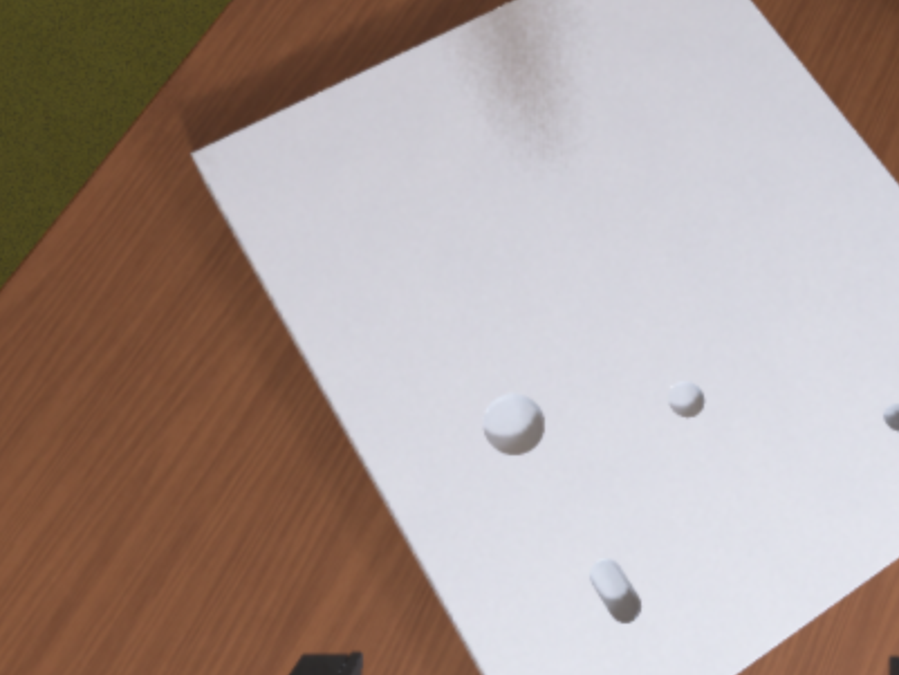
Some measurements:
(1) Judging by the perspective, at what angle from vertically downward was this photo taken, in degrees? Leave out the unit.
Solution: 17
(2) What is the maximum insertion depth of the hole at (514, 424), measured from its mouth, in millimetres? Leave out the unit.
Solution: 6
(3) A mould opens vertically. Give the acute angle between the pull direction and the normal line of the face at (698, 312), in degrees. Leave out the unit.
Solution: 0
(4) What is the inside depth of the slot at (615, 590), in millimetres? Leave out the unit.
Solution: 7
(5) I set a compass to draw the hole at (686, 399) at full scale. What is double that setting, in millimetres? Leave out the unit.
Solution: 10
